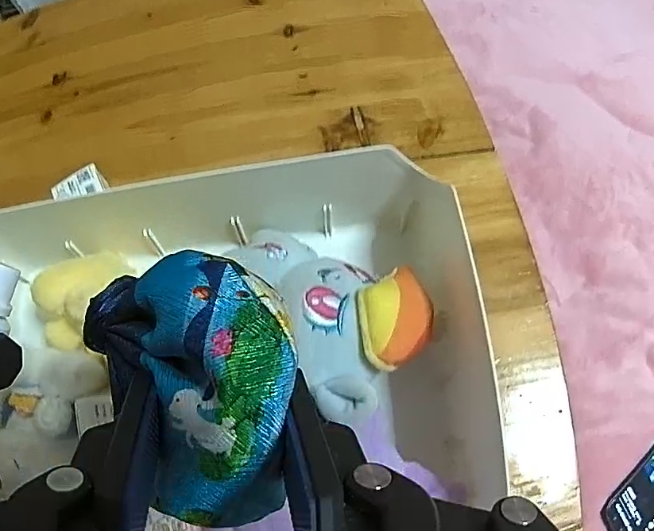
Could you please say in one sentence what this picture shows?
A gripper is holding a colourful patterned fabric item above a pale bin of soft toys on a wooden surface.

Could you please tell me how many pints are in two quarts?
Four pints.

I'm trying to figure out if the blue patterned cloth pouch at (218, 389) or the surface at (376, 131) is closer to the camera. Which?
The blue patterned cloth pouch at (218, 389)

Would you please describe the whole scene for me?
A light-coloured bin containing soft plush toys sits on a wooden surface, with a soft pink fabric to the right. Dark gripper fingers hold a shiny blue and green patterned fabric item over the bin. Part of a dark device with a lit screen shows at the lower right edge.

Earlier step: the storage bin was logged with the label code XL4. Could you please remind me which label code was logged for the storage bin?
The storage bin's label code was XL4.

